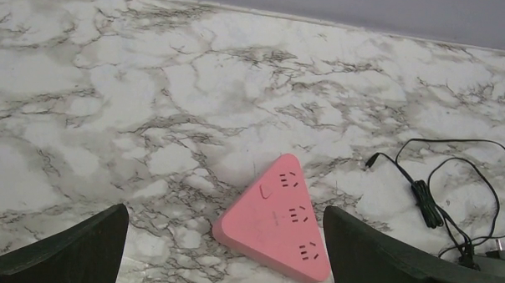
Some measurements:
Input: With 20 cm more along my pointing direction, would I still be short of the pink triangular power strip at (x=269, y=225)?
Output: No.
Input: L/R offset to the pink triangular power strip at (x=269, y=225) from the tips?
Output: Right by 3.8 cm.
